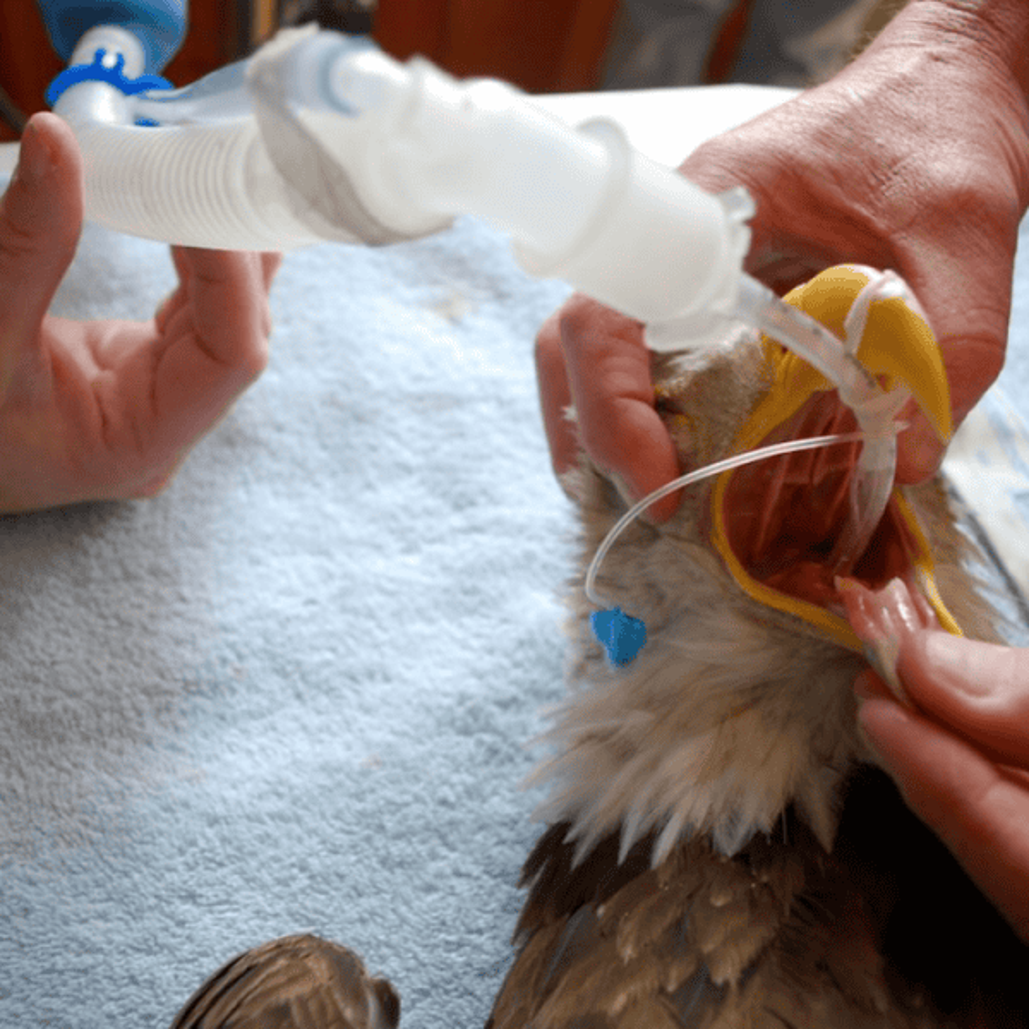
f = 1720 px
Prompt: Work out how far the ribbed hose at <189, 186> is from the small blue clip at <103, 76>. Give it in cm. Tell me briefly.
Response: Just about 12.6 cm.

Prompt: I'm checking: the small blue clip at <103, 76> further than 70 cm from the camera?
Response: no

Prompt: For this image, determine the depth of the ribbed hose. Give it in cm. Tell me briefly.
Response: About 36.1 cm from the camera.

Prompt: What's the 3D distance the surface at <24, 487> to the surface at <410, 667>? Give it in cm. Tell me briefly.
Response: It's about 11.9 cm.

